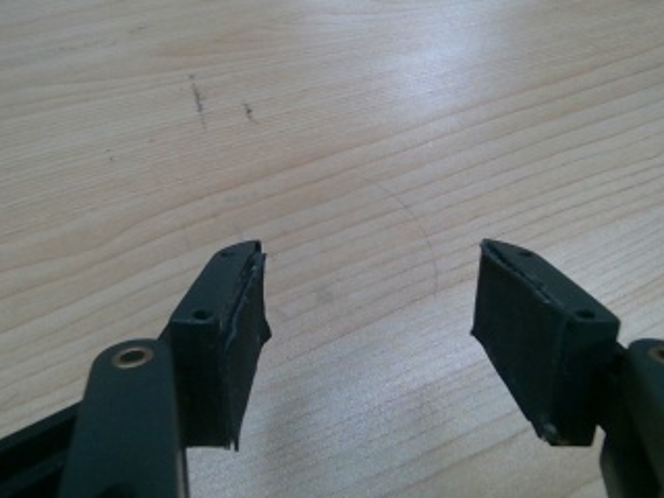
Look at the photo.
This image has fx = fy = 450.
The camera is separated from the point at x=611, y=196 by 18 centimeters.
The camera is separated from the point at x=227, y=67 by 23 centimeters.
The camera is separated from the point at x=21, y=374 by 14 centimeters.
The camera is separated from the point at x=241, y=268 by 9 centimeters.
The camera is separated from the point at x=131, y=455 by 5 centimeters.
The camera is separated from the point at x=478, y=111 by 20 centimeters.
